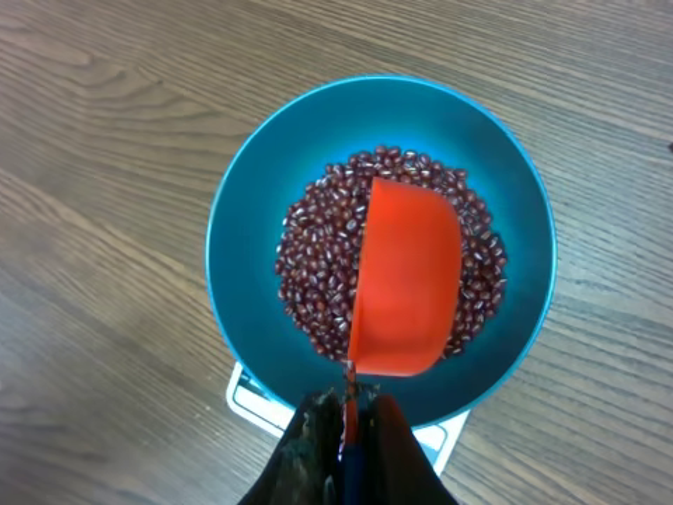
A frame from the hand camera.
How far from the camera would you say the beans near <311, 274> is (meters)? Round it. 0.26 m.
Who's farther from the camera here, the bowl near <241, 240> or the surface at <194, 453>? That would be the surface at <194, 453>.
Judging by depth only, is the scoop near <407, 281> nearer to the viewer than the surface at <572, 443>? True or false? true
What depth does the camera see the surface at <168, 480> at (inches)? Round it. Close to 14 in.
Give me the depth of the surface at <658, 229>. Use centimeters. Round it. It's roughly 26 cm from the lens.
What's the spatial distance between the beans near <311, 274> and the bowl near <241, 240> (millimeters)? My estimate is 44 mm.
